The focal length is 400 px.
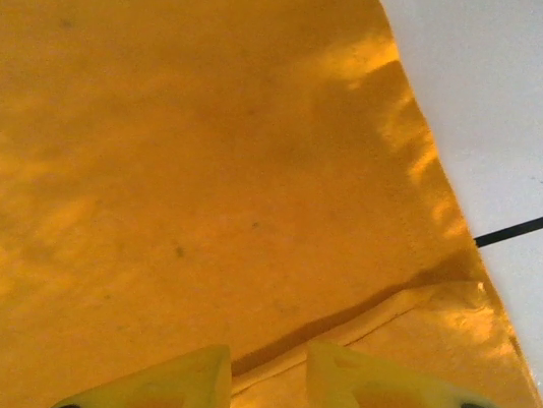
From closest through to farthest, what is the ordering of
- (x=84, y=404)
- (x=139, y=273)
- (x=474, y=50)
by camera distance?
(x=84, y=404) < (x=474, y=50) < (x=139, y=273)

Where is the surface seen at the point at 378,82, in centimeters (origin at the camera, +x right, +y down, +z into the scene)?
(3.9, -4.4, 14.7)

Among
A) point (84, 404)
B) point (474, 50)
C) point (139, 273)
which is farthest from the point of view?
point (139, 273)

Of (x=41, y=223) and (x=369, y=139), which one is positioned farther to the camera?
(x=41, y=223)

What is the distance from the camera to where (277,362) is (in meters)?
0.160

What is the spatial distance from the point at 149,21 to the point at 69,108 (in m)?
0.048

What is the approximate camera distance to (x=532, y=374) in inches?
5.87

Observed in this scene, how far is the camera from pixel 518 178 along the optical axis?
0.472 ft

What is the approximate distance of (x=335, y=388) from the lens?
68 mm

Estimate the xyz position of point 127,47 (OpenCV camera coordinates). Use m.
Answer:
(-0.057, -0.062, 0.158)

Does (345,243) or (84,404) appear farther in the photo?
(345,243)

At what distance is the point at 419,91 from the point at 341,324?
0.300 feet

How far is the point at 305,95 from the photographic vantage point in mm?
150

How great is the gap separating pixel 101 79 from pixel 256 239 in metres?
0.090

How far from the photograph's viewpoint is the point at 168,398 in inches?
2.72

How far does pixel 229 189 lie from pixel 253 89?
39 mm

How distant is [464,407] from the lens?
6.2 cm

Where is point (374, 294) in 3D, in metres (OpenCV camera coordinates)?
(0.039, 0.035, 0.153)

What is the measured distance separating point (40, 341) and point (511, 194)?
20.2 cm

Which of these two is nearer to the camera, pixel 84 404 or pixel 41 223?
pixel 84 404

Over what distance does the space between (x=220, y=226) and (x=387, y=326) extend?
2.94 inches

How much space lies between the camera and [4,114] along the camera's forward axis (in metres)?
0.167

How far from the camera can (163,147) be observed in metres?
0.159
